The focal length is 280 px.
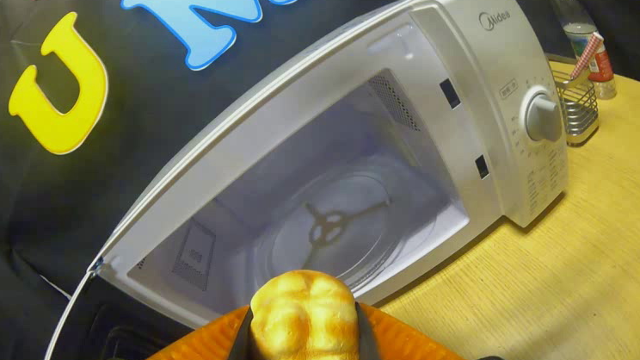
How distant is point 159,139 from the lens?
0.486 meters

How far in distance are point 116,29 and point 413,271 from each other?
0.670 metres

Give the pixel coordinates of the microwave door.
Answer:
[91,342]

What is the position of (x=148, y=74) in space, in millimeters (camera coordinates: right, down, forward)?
(-320, -238, 428)

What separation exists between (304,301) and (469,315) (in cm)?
17.4

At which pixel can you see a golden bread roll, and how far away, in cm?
[305, 331], 10.2 cm

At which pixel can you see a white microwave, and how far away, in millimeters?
(488, 74), 129 millimeters

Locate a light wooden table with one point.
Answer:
(590, 257)

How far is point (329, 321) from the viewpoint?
0.107m

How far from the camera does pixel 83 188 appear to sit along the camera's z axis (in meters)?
0.472

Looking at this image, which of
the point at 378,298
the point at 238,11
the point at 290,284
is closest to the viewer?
the point at 290,284

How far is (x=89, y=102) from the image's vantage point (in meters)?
0.415

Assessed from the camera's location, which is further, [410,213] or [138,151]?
[138,151]

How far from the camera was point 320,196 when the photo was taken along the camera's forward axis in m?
0.401

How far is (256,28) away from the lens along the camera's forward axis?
42.4 centimetres

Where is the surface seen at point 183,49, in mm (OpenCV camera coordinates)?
(-244, -281, 422)

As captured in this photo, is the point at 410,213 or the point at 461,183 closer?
the point at 461,183

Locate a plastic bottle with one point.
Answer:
[575,18]

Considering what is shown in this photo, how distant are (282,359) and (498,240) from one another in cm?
23.9

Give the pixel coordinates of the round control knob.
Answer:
(541,116)

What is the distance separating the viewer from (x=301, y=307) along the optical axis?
113 millimetres

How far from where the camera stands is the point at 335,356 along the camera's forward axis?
0.311ft

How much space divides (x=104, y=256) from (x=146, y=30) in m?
0.485
